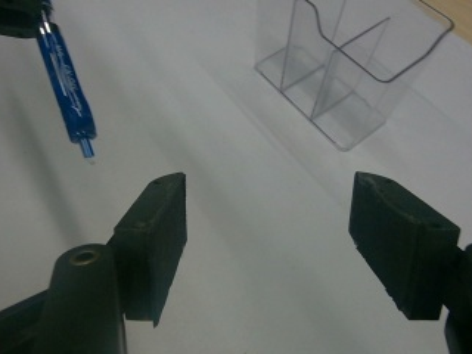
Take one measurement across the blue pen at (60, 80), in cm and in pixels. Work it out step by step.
Real size ≈ 1.1 cm
Edges: (51, 84), (75, 76)
Size in the image = √((75 − 51)² + (84 − 76)²) = 25 px
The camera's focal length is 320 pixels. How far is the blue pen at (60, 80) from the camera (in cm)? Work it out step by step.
Distance from the camera = focal length × real size ÷ size in the image = 320 × 1.1 ÷ 25 = 14.1 cm
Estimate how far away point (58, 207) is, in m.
0.252
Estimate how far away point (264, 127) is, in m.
0.287
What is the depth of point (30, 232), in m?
0.243
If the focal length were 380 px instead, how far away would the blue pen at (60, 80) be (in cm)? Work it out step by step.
Distance from the camera = focal length × real size ÷ size in the image = 380 × 1.1 ÷ 25 = 16.7 cm
